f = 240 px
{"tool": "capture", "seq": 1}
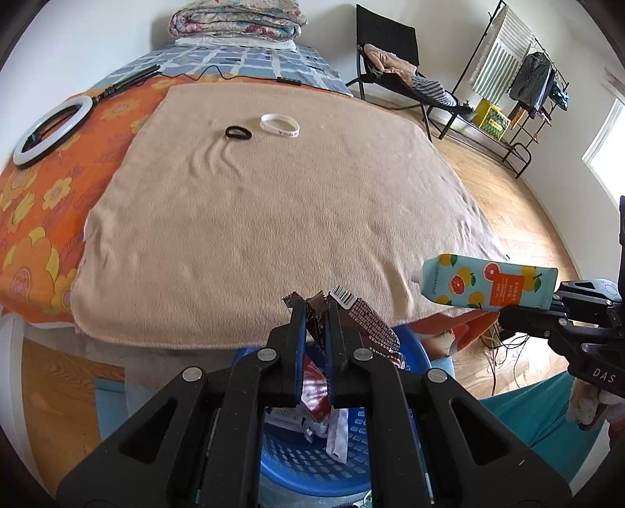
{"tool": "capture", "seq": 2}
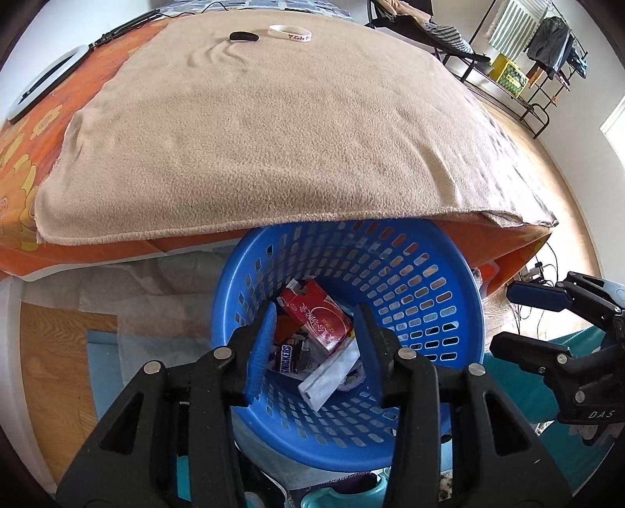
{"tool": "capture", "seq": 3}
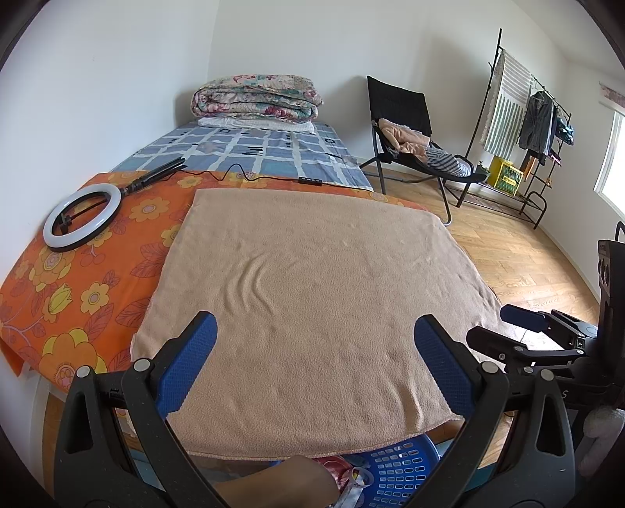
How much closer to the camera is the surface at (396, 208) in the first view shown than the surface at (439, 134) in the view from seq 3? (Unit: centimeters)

139.7

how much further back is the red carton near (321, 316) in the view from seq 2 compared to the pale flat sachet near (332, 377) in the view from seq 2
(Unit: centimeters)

6.9

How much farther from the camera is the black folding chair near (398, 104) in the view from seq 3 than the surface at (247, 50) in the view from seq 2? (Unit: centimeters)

125.4

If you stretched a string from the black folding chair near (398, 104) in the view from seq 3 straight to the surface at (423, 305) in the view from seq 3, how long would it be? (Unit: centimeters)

163.1

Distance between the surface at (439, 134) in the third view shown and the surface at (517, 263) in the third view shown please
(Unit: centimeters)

124.3

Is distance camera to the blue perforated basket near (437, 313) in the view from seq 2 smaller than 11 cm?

no

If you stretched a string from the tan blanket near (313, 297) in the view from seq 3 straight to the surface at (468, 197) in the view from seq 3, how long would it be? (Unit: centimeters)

216.2

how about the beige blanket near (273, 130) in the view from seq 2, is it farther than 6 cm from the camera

yes

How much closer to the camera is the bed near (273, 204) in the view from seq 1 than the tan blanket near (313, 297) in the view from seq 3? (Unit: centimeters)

8.7

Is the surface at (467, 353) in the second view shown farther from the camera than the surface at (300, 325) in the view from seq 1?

yes

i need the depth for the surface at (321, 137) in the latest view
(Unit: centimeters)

124.0

